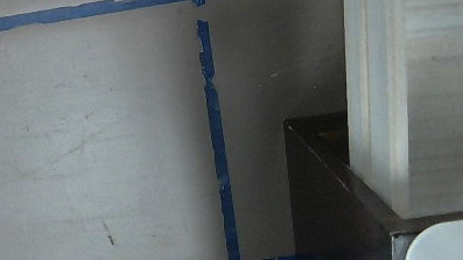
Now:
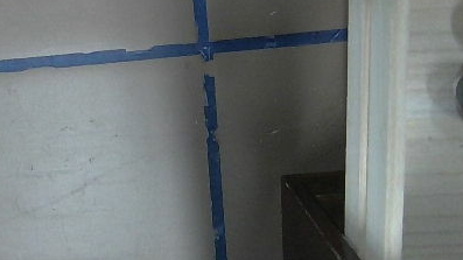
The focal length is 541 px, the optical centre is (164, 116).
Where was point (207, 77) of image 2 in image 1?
[200, 23]
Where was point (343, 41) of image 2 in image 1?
out of view
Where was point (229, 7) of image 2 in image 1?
out of view
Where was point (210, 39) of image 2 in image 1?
out of view
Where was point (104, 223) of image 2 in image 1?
[106, 180]
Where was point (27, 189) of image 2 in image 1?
[25, 151]
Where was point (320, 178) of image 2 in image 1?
[323, 119]
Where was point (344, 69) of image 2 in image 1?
[342, 4]
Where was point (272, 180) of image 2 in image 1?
[274, 125]
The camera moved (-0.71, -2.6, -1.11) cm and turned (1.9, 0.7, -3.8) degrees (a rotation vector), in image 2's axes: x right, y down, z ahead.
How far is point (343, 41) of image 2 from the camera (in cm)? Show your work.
Match in image 1: out of view, so can't triangulate
Depth by eye ≈ 43.1 cm
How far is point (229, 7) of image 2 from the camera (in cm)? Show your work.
Match in image 1: out of view, so can't triangulate
Depth by eye ≈ 42.5 cm
